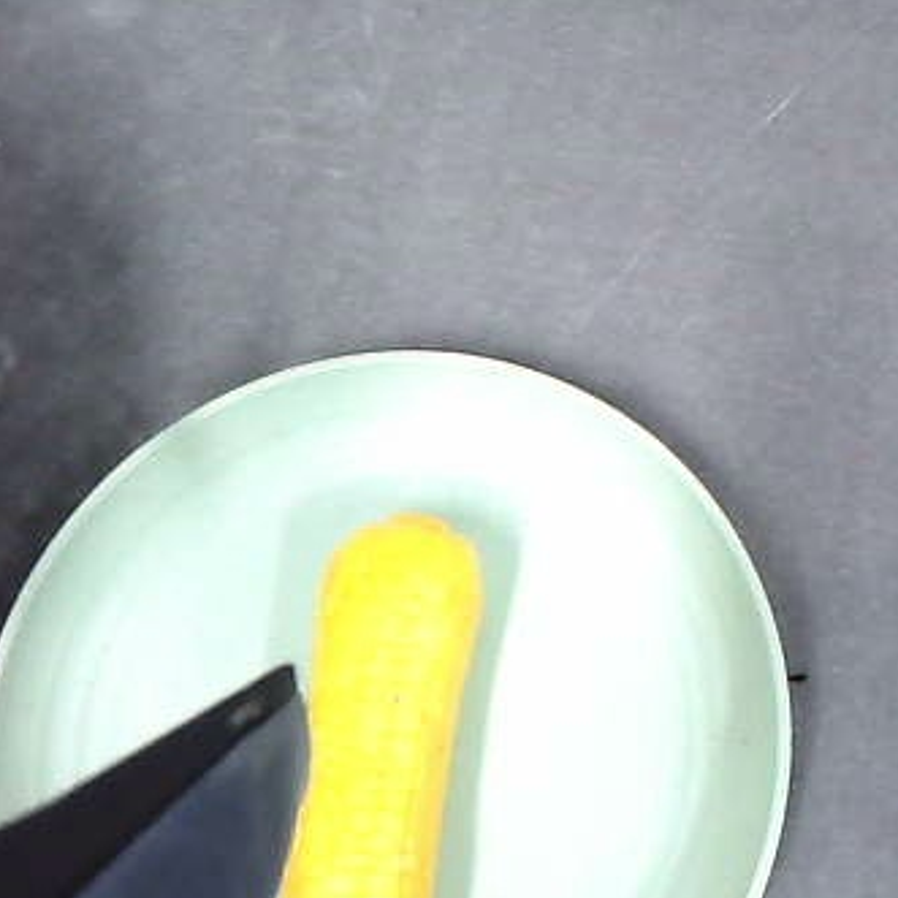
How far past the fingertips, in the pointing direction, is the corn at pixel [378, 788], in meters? About 0.120 m.
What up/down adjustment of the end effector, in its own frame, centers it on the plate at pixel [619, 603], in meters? Down 0.084 m.
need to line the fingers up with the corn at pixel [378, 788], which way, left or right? Left.
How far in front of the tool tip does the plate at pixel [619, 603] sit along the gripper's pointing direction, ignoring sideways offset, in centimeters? About 18.0 cm.
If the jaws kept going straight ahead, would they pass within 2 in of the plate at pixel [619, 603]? No.
